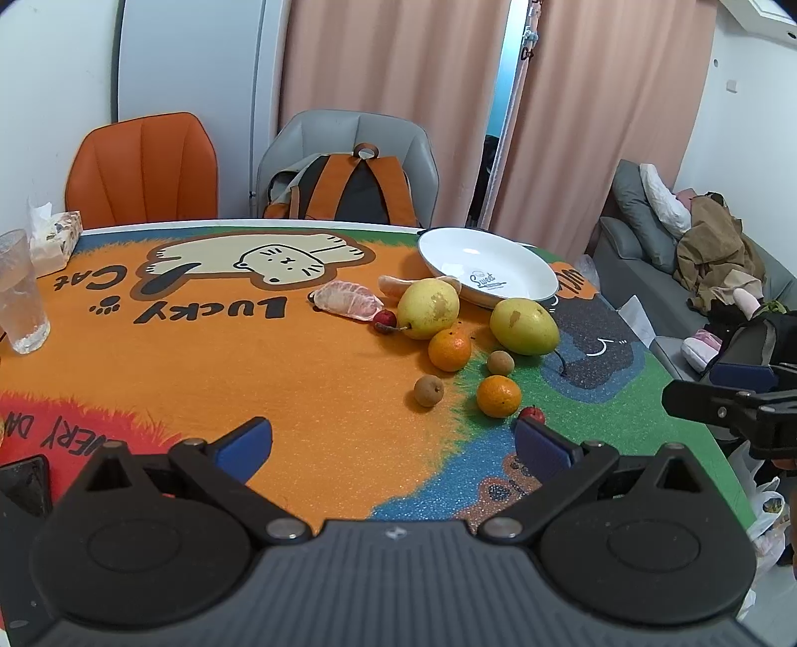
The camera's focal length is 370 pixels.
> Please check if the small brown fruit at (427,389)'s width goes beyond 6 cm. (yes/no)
No
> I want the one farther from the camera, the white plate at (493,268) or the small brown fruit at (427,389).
The white plate
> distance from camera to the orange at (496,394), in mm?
311 mm
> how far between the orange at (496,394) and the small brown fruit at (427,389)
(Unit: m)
0.061 m
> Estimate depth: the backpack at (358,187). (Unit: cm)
82.8 cm
